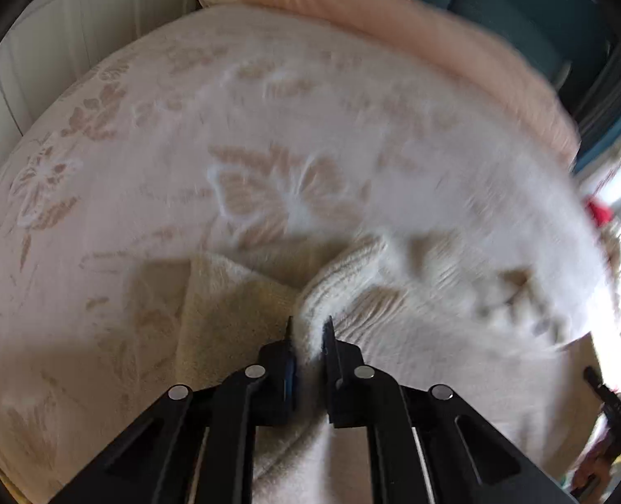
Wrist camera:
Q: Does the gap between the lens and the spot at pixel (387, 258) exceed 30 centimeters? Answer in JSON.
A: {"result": false}
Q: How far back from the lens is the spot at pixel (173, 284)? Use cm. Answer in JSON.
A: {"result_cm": 13.6}
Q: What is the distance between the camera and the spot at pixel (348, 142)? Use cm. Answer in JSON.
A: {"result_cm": 22.7}
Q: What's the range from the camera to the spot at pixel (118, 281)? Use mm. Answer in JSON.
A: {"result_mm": 124}
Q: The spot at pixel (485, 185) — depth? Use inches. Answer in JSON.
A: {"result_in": 11.1}
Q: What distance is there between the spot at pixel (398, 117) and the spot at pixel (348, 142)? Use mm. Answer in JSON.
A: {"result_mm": 122}
